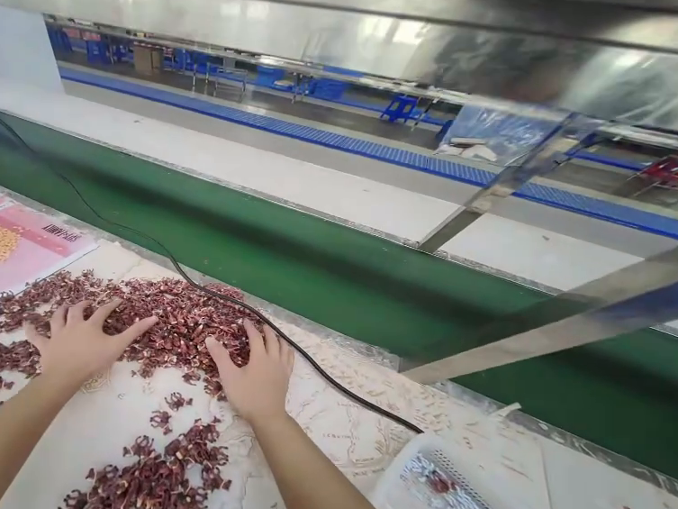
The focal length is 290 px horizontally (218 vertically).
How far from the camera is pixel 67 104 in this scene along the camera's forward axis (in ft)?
3.061

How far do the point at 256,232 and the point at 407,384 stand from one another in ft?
1.554

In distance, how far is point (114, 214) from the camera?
53.5 centimetres

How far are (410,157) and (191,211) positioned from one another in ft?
13.743

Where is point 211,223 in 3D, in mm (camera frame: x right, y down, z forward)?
(-302, -103, 647)

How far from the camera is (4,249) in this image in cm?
36.0

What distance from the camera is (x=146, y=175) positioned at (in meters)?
0.691

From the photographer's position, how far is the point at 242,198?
78.7 cm

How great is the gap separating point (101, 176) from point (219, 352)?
28.50 inches

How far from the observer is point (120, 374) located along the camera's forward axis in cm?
32.5

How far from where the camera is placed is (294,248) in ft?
2.274

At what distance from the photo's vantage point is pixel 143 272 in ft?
1.493

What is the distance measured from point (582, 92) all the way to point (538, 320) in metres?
0.480

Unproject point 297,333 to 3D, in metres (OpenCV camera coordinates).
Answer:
(-0.071, 0.178, 0.501)

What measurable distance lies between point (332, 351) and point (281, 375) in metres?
0.126

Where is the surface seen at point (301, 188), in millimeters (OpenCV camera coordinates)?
(-121, -290, 958)

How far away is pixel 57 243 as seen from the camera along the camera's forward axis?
418 millimetres

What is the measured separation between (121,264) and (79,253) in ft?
0.306
